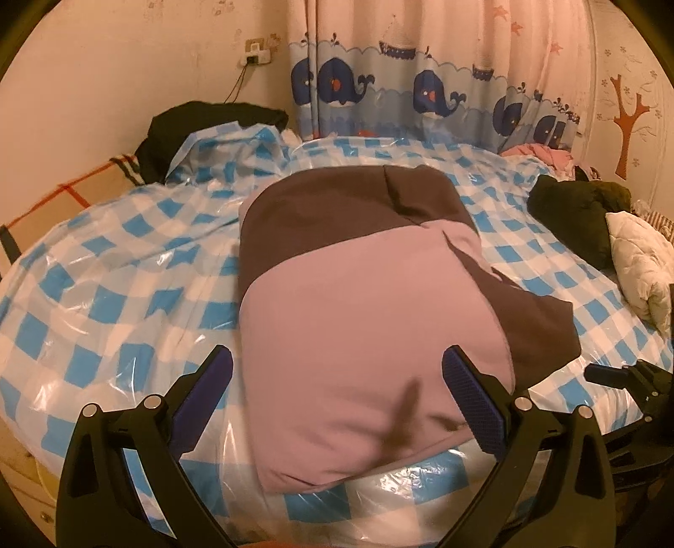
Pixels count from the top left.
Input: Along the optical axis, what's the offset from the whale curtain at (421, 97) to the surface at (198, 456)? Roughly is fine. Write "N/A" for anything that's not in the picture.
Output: -28 inches
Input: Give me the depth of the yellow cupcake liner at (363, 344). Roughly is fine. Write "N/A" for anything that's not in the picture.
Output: N/A
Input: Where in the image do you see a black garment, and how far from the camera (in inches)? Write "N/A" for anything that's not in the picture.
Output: (200, 116), 26 inches
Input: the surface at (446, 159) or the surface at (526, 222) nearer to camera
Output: the surface at (526, 222)
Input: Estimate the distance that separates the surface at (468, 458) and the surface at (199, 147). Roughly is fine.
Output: 33 inches
